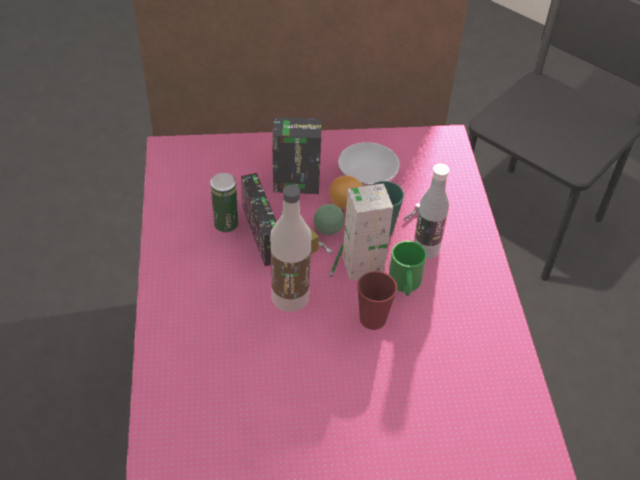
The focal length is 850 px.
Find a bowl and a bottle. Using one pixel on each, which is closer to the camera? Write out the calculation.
Bowl: pixel (369, 163), depth ≈ 198.3 cm
Bottle: pixel (433, 213), depth ≈ 169.4 cm
Comparison: 169.4 < 198.3
Answer: bottle
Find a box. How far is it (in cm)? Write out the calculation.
Pixel: (366, 230)
Edges: (345, 230), (388, 234)
Size in the image = sqrt((388 - 345)^2 + (234 - 230)^2) = 43 px
Actual size ≈ 8.7 cm
Distance from the camera = focal length * actual size / size in the image = 850 * 8.7 / 43 = 172.0 cm
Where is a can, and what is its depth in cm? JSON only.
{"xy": [224, 202], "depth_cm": 175.3}
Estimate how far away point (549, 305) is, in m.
2.83
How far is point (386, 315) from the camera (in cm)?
163.9
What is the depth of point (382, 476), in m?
1.46
